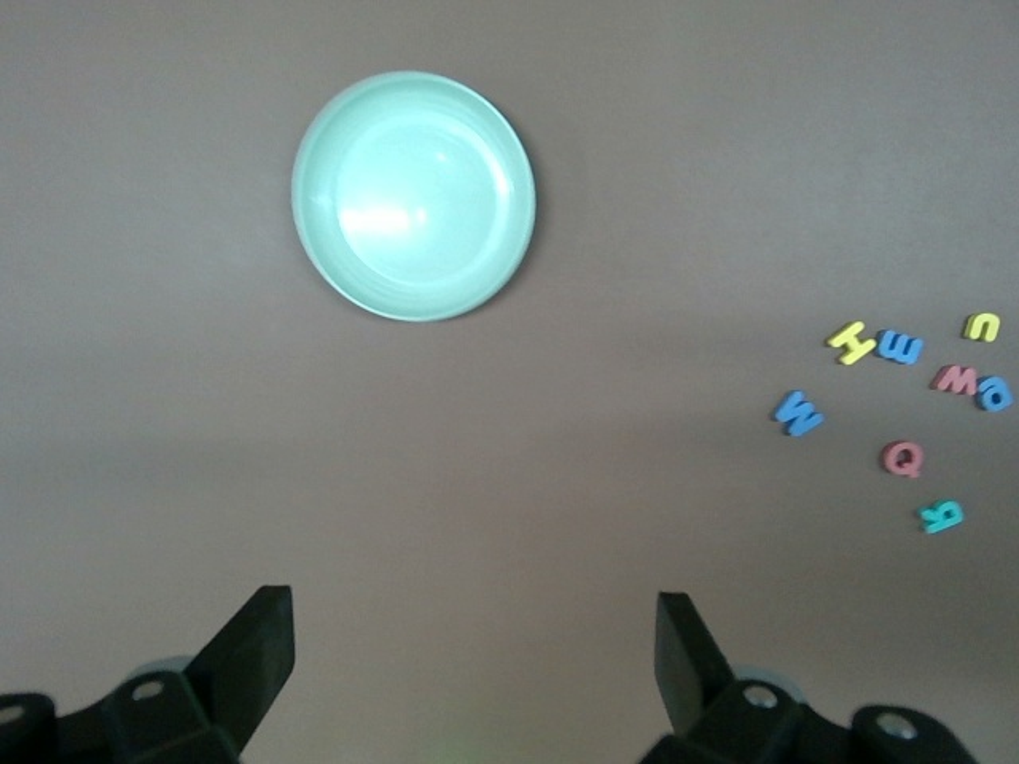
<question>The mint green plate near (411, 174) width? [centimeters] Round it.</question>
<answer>About 20 cm</answer>
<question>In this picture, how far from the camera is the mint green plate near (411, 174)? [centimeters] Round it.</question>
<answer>About 53 cm</answer>
